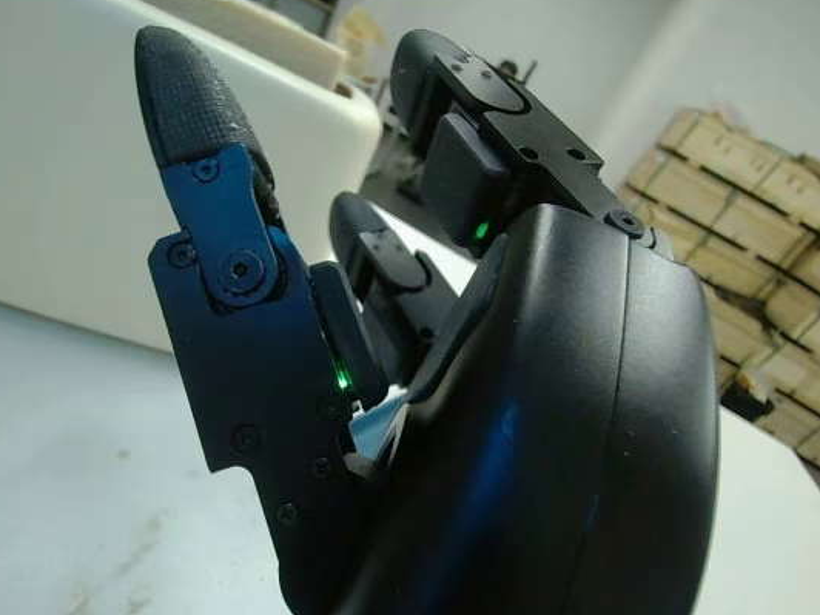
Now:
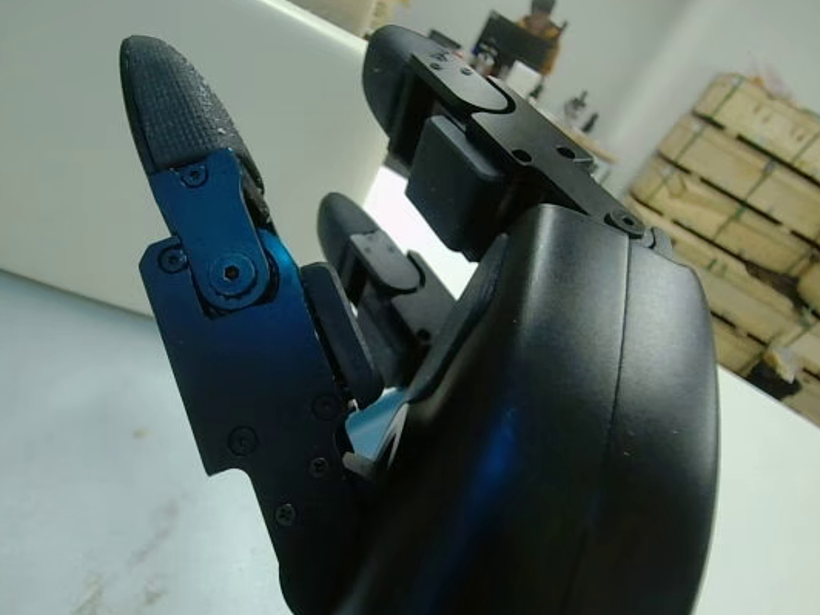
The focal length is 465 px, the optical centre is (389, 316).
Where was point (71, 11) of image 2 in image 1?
[69, 66]
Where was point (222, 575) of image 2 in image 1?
[203, 586]
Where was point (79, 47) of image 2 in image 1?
[75, 97]
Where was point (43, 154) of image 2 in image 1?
[38, 193]
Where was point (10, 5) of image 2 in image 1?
[11, 59]
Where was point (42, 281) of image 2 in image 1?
[31, 310]
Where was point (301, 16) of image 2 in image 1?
[277, 72]
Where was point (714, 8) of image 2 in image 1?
[674, 49]
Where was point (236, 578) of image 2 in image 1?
[216, 589]
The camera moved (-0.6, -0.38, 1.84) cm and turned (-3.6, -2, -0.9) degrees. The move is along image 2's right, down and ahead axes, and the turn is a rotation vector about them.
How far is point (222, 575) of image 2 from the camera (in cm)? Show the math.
Match in image 1: (203, 586)
Lens distortion: small
Without the rotation = (203, 586) rotated by (3.6, 2, 0.9) degrees = (224, 542)
Disparity in y = 542 − 575 = -33 px
Pixels from centre = 542 − 316 = 226 px
Depth = (focal length × move down − pixels from centre × move ahead) / disparity = (465 × (-0.38) − 226 × 1.84) / (-33) = (-176.7 − 415.84) / (-33) = -592.54 / (-33) = 18.0 cm
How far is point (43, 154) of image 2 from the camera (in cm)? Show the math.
Match in image 1: (38, 193)
Lens distortion: small
Without the rotation = (38, 193) rotated by (3.6, 2, 0.9) degrees = (59, 159)
Disparity in x = 59 − 43 = 16 px
Pixels from centre = 59 − 389 = -330 px
Depth = (focal length × move right − pixels from centre × move ahead) / disparity = (465 × (-0.6) − (-330) × 1.84) / 16 = (-279 − (-607.2)) / 16 = 328.2 / 16 = 20.5 cm
